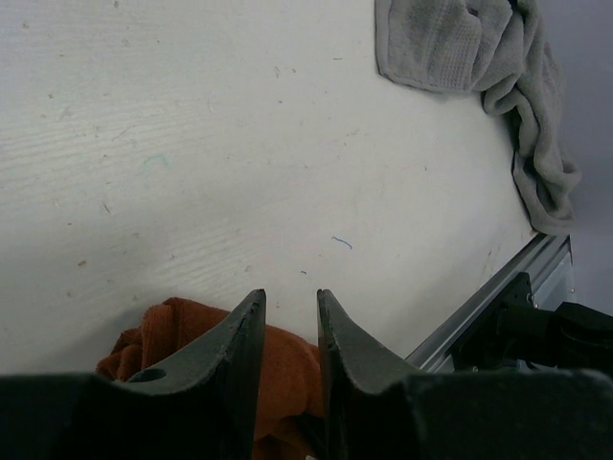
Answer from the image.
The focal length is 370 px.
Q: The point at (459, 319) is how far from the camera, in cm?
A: 41.5 cm
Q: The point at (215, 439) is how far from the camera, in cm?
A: 6.5 cm
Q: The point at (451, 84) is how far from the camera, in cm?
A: 36.5 cm
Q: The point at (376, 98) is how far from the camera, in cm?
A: 32.3 cm
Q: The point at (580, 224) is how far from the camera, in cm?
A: 62.1 cm
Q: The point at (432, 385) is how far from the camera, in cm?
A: 3.3 cm
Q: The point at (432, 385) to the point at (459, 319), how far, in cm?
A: 42.0 cm
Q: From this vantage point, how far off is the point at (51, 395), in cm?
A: 3.2 cm
